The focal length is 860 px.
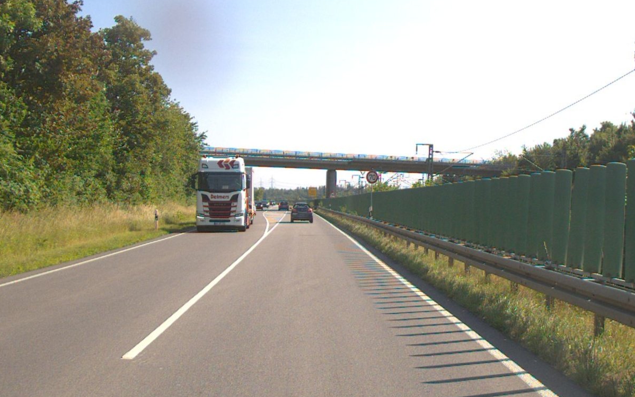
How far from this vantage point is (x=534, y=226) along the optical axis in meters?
12.6

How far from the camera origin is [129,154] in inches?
1872

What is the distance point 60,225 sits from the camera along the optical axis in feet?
99.5

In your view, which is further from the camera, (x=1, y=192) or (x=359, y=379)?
(x=1, y=192)

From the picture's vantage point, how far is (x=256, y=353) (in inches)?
346

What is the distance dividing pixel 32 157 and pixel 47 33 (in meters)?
5.20

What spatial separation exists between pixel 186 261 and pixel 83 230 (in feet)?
37.5

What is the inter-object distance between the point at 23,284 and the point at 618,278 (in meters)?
10.8

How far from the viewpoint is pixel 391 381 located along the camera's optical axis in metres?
7.42

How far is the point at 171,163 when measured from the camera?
6810 cm

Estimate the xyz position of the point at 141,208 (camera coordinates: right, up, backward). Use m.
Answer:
(-10.27, -0.54, -50.20)

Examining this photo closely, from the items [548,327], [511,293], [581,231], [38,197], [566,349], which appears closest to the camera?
[566,349]

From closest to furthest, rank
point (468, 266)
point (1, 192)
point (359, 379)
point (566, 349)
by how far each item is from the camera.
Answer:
point (359, 379), point (566, 349), point (468, 266), point (1, 192)

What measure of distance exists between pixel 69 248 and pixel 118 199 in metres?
21.8

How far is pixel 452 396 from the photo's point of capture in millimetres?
6781

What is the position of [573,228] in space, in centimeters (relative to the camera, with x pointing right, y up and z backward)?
(319, -35, -1058)

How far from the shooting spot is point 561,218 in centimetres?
1125

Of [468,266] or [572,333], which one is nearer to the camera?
[572,333]

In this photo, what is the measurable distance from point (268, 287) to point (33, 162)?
19.7 metres

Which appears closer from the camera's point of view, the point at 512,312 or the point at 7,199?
the point at 512,312

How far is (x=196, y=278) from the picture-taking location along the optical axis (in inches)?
674

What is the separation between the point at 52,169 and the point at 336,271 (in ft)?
66.2

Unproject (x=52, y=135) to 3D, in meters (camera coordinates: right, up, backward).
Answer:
(-10.38, 2.35, -33.78)
